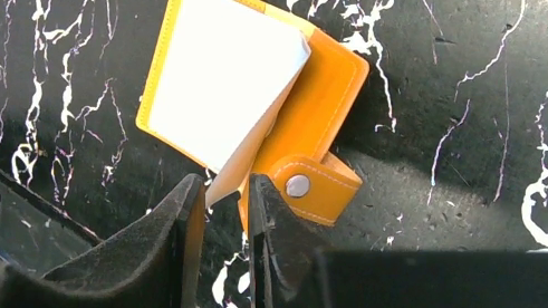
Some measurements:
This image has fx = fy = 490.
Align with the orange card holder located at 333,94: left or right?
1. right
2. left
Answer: 1
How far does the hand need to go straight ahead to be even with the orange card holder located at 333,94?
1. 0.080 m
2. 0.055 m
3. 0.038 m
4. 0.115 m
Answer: 2
